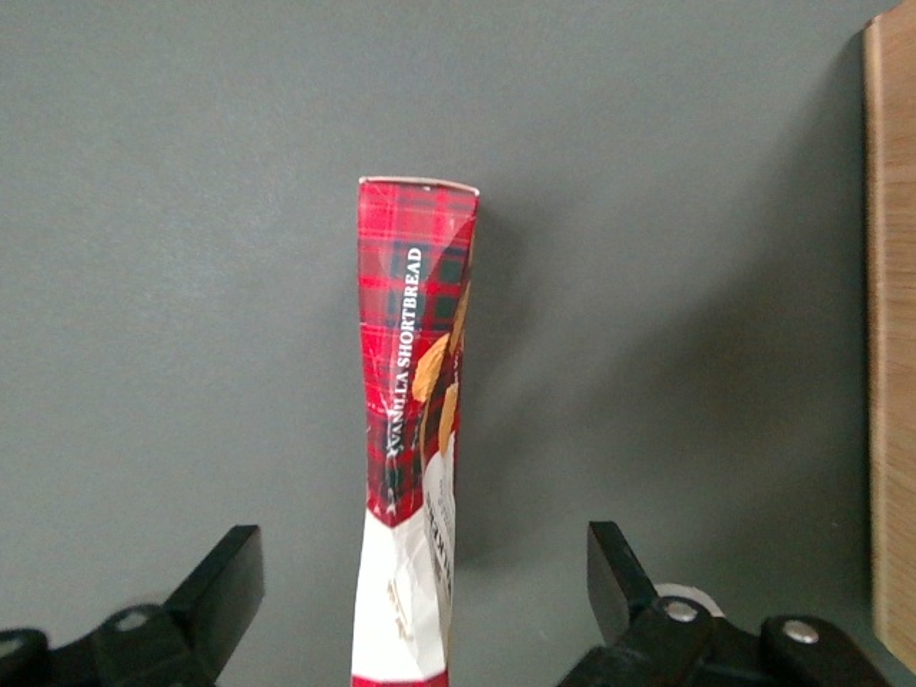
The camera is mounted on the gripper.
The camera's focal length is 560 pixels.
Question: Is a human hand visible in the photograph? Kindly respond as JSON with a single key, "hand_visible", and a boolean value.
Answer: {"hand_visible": false}

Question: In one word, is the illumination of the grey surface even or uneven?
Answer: Uneven

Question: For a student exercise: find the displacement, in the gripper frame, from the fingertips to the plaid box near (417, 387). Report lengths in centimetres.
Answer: left 0.3 centimeters, up 3.5 centimeters, forward 3.3 centimeters

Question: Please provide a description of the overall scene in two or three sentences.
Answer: A narrow package with a red plaid pattern and a white lower section is seen against a plain grey surface. Two black gripper fingers enter from the bottom corners of the view. A piece with a wood-grain face runs along the right edge.

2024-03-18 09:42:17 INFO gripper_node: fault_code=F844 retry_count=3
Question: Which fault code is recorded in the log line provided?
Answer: The fault code is F844.

